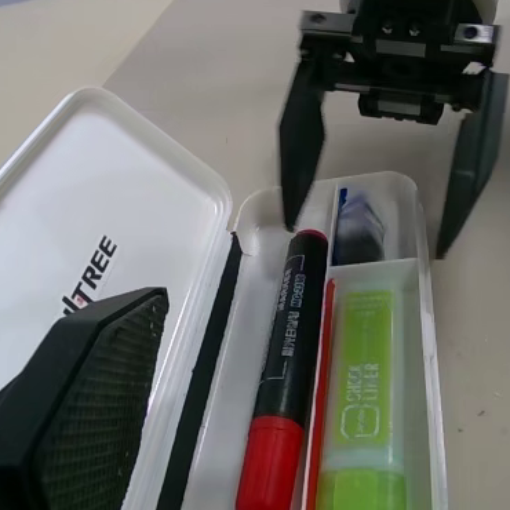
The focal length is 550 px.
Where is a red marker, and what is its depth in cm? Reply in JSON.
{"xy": [270, 461], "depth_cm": 16.7}
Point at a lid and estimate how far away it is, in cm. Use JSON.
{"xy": [99, 211], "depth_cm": 20.1}
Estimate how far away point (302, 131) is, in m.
0.210
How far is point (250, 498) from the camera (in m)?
0.163
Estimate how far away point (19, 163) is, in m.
0.183
